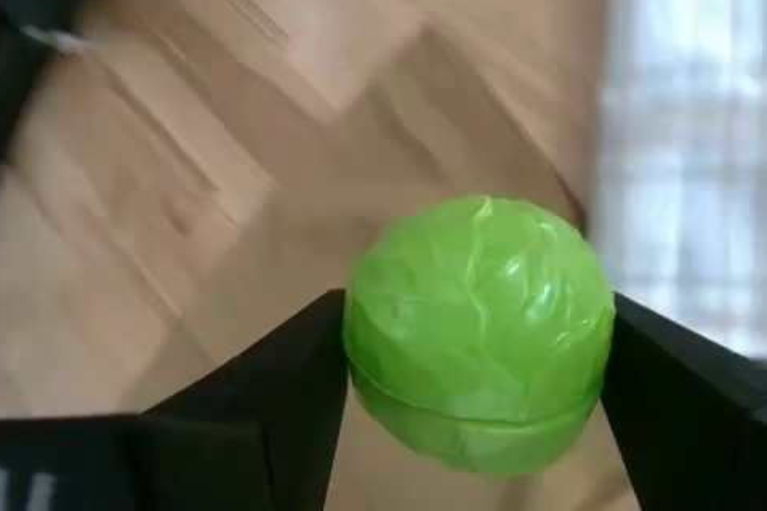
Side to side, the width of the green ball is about 46 millimeters.
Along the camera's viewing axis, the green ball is 82 millimeters out.
